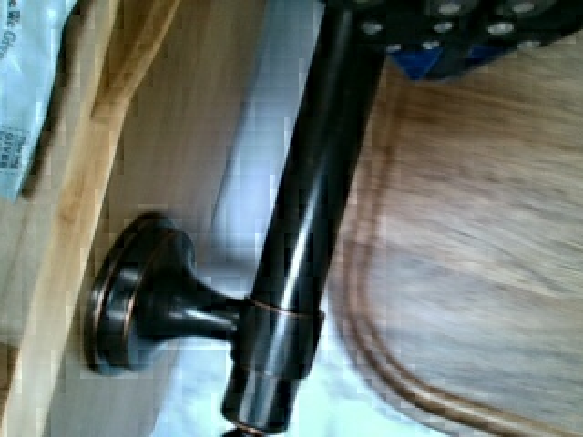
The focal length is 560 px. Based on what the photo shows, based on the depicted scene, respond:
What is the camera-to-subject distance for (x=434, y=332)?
0.753 feet

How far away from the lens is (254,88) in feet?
0.808

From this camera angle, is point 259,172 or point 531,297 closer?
point 531,297

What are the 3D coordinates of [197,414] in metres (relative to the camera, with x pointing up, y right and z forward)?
(-0.085, -0.040, 0.247)

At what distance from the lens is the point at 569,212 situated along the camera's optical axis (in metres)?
0.220

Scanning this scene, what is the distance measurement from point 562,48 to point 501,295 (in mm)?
102

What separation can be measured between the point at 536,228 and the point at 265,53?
5.34 inches

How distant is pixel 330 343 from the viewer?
0.783 ft

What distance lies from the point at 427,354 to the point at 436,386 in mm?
14

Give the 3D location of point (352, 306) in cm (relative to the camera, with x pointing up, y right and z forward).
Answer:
(-3.7, 2.6, 23.6)

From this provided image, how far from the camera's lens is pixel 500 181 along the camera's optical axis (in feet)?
0.739

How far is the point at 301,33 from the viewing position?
0.800 ft

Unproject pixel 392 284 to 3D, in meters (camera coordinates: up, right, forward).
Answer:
(-0.028, 0.042, 0.233)

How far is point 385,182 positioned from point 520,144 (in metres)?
0.056

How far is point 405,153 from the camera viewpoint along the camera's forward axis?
233 millimetres

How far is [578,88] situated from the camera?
0.220m

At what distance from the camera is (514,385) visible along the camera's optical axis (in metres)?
0.222

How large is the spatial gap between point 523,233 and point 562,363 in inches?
2.07

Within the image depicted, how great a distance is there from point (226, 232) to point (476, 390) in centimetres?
12.3

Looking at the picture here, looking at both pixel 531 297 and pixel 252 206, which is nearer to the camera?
pixel 531 297
